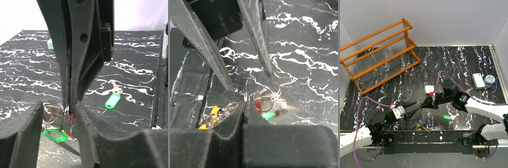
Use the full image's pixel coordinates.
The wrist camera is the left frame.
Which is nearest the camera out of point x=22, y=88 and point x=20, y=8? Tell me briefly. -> Point x=22, y=88.
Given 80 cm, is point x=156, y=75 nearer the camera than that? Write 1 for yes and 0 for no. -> 1
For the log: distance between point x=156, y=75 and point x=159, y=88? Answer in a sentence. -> I'd say 5 cm.
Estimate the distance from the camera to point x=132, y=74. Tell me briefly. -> Somewhere near 44 cm.
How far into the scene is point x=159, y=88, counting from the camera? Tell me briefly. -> About 39 cm.
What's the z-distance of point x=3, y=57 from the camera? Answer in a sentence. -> The depth is 61 cm.
